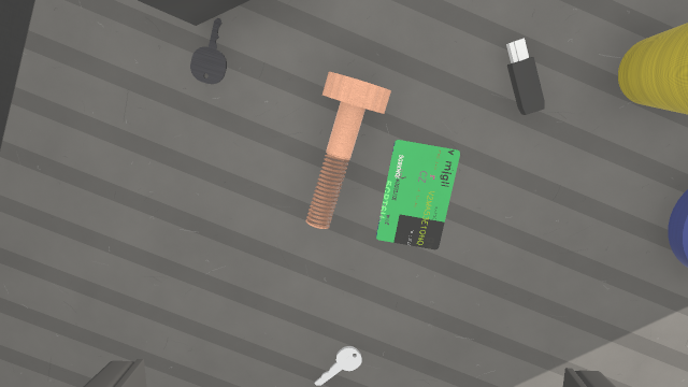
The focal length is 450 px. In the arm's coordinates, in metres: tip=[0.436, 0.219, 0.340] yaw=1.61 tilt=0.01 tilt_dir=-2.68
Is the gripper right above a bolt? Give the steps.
Bolt: at (342, 140)
Going straight down, the gripper lands at: (355, 182)
Error right in the picture ≈ -0.010 m
Error up in the picture ≈ 0.037 m
Picture right, in the arm's axes = (cos(yaw), sin(yaw)) = (cos(1.61), sin(1.61)) = (-0.039, 0.999)
Picture up, in the arm's axes = (-sin(yaw), cos(yaw)) = (-0.999, -0.039)
Move = error right × picture right + error up × picture up = -0.010 × (-0.039, 0.999) + 0.037 × (-0.999, -0.039) = (-0.037, -0.011) m
Target = tip + move = (0.436, 0.219) + (-0.037, -0.011) = (0.399, 0.208) m
Length of the move = √((-0.037)² + (-0.011)²) = 0.039 m
Lined up (within 0.02 m)? 0.039 ≥ 0.02, so no
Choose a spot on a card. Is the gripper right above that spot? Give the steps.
Card: at (417, 194)
Going straight down, the gripper lands at: (355, 182)
Error right in the picture ≈ 0.052 m
Error up in the picture ≈ -0.009 m
Picture right, in the arm's axes = (cos(yaw), sin(yaw)) = (cos(1.61), sin(1.61)) = (-0.039, 0.999)
Picture up, in the arm's axes = (-sin(yaw), cos(yaw)) = (-0.999, -0.039)
Move = error right × picture right + error up × picture up = 0.052 × (-0.039, 0.999) + (-0.009) × (-0.999, -0.039) = (0.007, 0.052) m
Target = tip + move = (0.436, 0.219) + (0.007, 0.052) = (0.443, 0.271) m
Length of the move = √(0.007² + 0.052²) = 0.052 m
Lined up (within 0.02 m)? 0.052 ≥ 0.02, so no
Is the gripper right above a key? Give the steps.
Key: at (210, 59)
Going straight down, the gripper lands at: (355, 182)
Error right in the picture ≈ -0.114 m
Error up in the picture ≈ 0.096 m
Picture right, in the arm's axes = (cos(yaw), sin(yaw)) = (cos(1.61), sin(1.61)) = (-0.039, 0.999)
Picture up, in the arm's axes = (-sin(yaw), cos(yaw)) = (-0.999, -0.039)
Move = error right × picture right + error up × picture up = -0.114 × (-0.039, 0.999) + 0.096 × (-0.999, -0.039) = (-0.091, -0.118) m
Target = tip + move = (0.436, 0.219) + (-0.091, -0.118) = (0.345, 0.101) m
Length of the move = √((-0.091)² + (-0.118)²) = 0.149 m
Lined up (within 0.02 m)? 0.149 ≥ 0.02, so no
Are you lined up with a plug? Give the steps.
Plug: at (525, 79)
Going straight down, the gripper lands at: (355, 182)
Error right in the picture ≈ 0.126 m
Error up in the picture ≈ 0.083 m
Picture right, in the arm's axes = (cos(yaw), sin(yaw)) = (cos(1.61), sin(1.61)) = (-0.039, 0.999)
Picture up, in the arm's axes = (-sin(yaw), cos(yaw)) = (-0.999, -0.039)
Move = error right × picture right + error up × picture up = 0.126 × (-0.039, 0.999) + 0.083 × (-0.999, -0.039) = (-0.088, 0.123) m
Target = tip + move = (0.436, 0.219) + (-0.088, 0.123) = (0.348, 0.342) m
Length of the move = √((-0.088)² + 0.123²) = 0.151 m
Lined up (within 0.02 m)? 0.151 ≥ 0.02, so no
